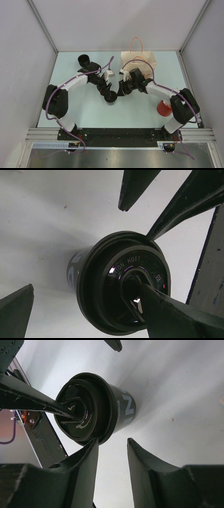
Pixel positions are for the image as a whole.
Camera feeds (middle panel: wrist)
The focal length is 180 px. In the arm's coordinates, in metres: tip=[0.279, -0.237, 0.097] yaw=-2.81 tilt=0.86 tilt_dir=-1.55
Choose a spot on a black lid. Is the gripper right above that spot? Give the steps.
Black lid: at (103, 304)
Spot straight below the gripper: (85, 289)
Error right in the image ≈ 0.007 m
Error up in the image ≈ -0.008 m
Image right, in the arm's axes = (cos(yaw), sin(yaw)) = (cos(-2.81), sin(-2.81)) = (-0.946, -0.326)
Image up, in the arm's axes = (-sin(yaw), cos(yaw)) = (0.326, -0.946)
Move = error right × image right + error up × image up = 0.007 × (-0.946, -0.326) + (-0.008) × (0.326, -0.946) = (-0.009, 0.005) m
Goal = tip + move = (0.279, -0.237) + (-0.009, 0.005) = (0.270, -0.232) m
Length of the move = √((-0.009)² + 0.005²) = 0.010 m
Lined up (within 0.02 m)? 0.010 < 0.02, so yes
